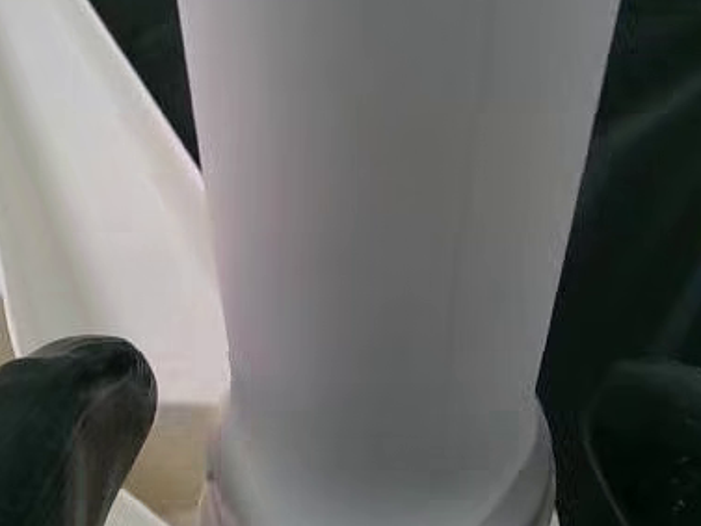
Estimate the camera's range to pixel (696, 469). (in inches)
3.0 in.
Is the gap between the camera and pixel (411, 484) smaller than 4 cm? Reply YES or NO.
NO.
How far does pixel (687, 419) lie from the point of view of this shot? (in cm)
8.1 cm.
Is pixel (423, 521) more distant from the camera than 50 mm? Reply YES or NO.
YES.
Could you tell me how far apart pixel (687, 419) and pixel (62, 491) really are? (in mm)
64 mm.
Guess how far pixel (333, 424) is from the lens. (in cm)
8.4 cm.
